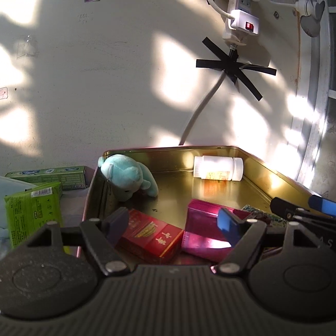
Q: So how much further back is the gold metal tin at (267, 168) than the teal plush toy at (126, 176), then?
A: 5.6 cm
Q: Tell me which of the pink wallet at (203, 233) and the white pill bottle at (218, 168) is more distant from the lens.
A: The white pill bottle
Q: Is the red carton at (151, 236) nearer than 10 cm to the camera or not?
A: No
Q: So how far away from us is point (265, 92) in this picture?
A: 42.4 cm
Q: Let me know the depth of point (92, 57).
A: 29.9 cm
